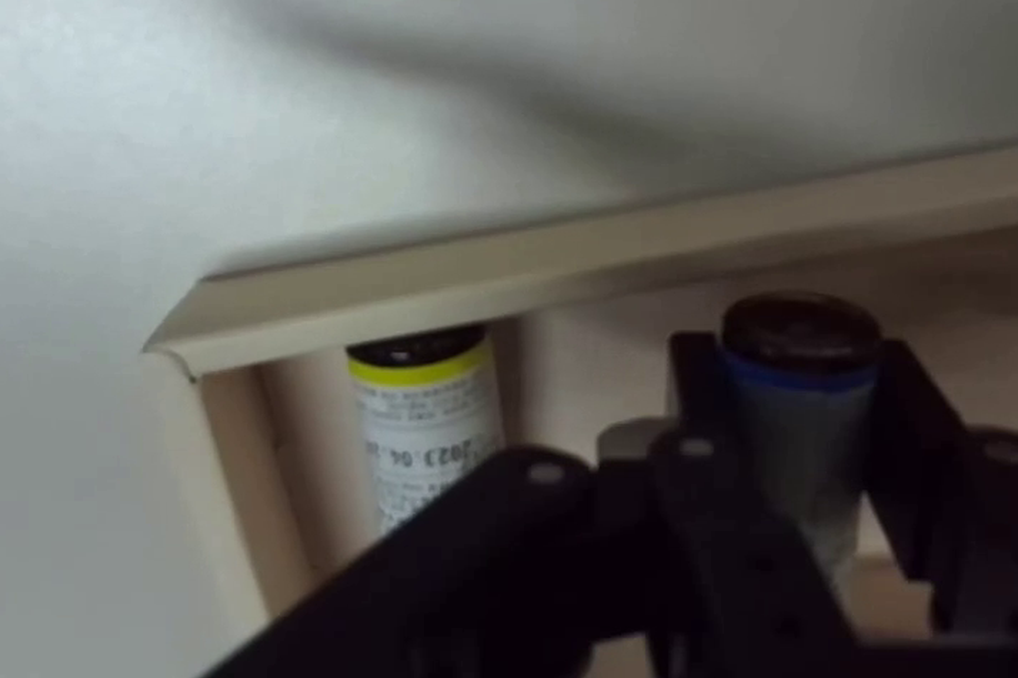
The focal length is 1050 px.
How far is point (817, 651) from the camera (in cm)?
8.5
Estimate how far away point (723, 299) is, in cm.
19.2
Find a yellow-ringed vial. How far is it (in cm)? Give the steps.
Location: (427, 434)
Endpoints: (363, 439), (500, 410)
Span in the image = √((500 - 363)² + (439 - 410)²) = 140 px
Real span ≈ 2.3 cm
Distance = focal length · real span / span in the image = 1050 · 2.3 / 140 = 17.2 cm
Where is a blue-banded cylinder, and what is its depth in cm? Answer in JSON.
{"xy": [807, 450], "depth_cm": 14.8}
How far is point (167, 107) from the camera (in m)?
0.170
